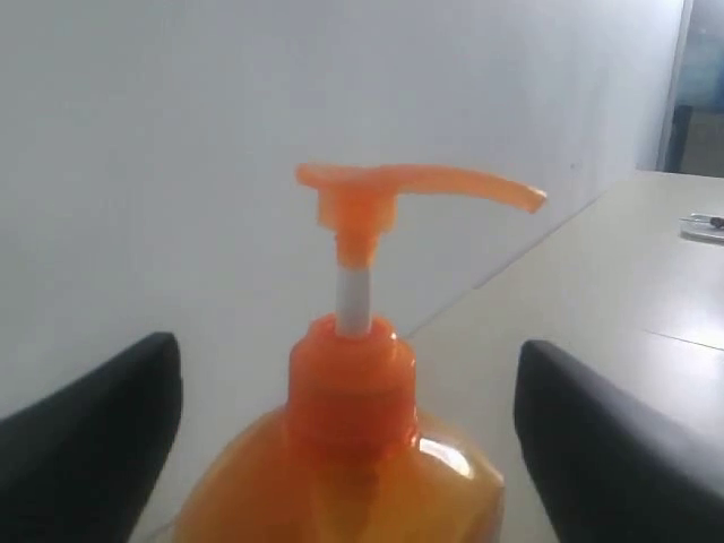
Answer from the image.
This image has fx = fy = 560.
pixel (18, 207) depth from viewpoint: 27.0 cm
pixel (488, 82) distance from viewpoint: 70.8 cm
camera depth of pixel (626, 154): 154.2 cm
range to pixel (525, 171): 88.1 cm
pixel (96, 158) depth estimate: 29.9 cm
pixel (717, 140) depth from viewpoint: 286.5 cm
pixel (671, 480) distance to camera: 7.0 cm
